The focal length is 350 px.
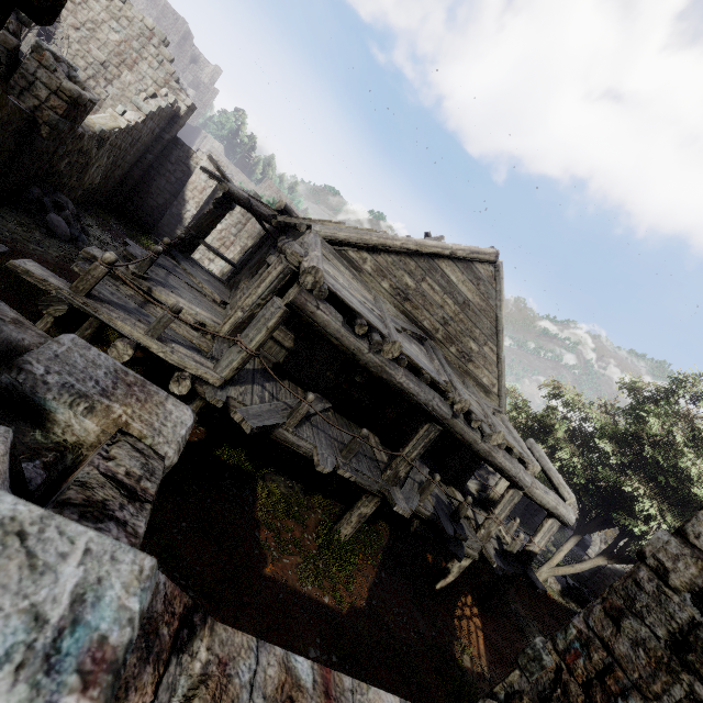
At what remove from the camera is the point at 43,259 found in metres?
10.3

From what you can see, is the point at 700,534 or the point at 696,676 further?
the point at 700,534

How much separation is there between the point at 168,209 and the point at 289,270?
60.3 ft

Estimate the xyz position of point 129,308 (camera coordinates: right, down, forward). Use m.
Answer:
(-3.96, -0.77, 6.26)

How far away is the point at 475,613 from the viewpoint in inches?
415

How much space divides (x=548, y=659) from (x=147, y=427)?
138 inches

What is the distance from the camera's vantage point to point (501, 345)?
35.4 feet

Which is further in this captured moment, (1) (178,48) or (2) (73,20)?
(1) (178,48)

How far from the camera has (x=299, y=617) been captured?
613 centimetres

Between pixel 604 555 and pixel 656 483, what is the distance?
166 inches

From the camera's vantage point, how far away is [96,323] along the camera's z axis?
24.0ft

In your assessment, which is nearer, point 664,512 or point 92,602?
point 92,602

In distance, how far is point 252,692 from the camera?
1703 mm

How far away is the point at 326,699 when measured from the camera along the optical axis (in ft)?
6.31

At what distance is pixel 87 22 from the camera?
17.3 m

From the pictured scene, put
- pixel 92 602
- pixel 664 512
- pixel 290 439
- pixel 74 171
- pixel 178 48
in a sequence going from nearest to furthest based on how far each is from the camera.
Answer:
pixel 92 602 < pixel 290 439 < pixel 664 512 < pixel 74 171 < pixel 178 48

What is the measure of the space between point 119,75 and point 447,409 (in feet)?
77.1

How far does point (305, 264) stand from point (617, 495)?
16.6 meters

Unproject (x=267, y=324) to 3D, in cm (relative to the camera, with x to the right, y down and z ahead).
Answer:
(-148, -47, 620)

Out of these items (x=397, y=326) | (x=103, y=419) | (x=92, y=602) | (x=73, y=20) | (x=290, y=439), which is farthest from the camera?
(x=73, y=20)

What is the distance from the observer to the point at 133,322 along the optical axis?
5652 mm

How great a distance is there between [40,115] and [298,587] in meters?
14.9

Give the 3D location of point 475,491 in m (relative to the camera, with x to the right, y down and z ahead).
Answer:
(5.03, 5.70, 14.30)
